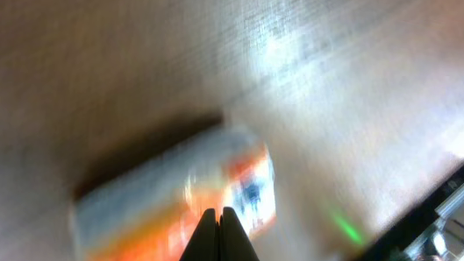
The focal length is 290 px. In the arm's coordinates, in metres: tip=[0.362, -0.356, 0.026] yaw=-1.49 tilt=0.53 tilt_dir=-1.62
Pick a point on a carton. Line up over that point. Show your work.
Carton: at (177, 209)
Spot straight below the gripper: (204, 202)
Offset right in the picture ~ -0.010 m
Offset up in the picture ~ 0.000 m
Picture right, in the arm's axes = (cos(yaw), sin(yaw)) = (cos(-1.49), sin(-1.49)) = (0.081, -0.997)
Picture up, in the arm's axes = (-sin(yaw), cos(yaw)) = (0.997, 0.081)
Move = offset right * picture right + offset up * picture up = -0.010 * (0.081, -0.997) + 0.000 * (0.997, 0.081) = (-0.001, 0.010) m
Goal = tip + move = (0.362, -0.356) + (-0.001, 0.010) = (0.361, -0.346) m
Length of the move = sqrt((-0.001)**2 + 0.010**2) = 0.010 m
Lined up before the move (within 0.02 m)? 0.010 < 0.02, so yes
